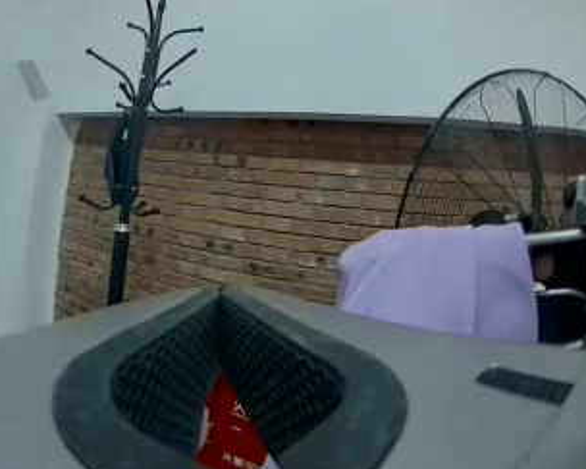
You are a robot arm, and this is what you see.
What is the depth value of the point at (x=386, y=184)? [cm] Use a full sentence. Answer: The z-distance from the camera to the point at (x=386, y=184) is 107.3 cm.
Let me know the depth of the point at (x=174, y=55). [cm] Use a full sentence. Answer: The point at (x=174, y=55) lies at roughly 96.7 cm from the camera.
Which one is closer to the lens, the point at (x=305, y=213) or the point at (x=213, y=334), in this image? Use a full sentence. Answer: The nearer to the camera, of the point at (x=305, y=213) and the point at (x=213, y=334), is the point at (x=213, y=334).
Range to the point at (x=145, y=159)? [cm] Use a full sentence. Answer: The camera's distance to the point at (x=145, y=159) comes out to 117.1 cm.
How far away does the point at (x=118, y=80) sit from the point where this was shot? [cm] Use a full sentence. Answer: The depth of the point at (x=118, y=80) is 100.1 cm.
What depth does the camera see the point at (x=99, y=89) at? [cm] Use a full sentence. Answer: The camera's distance to the point at (x=99, y=89) comes out to 101.5 cm.
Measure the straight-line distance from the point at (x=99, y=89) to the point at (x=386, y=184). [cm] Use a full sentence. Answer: The distance from the point at (x=99, y=89) to the point at (x=386, y=184) is 131.0 cm.
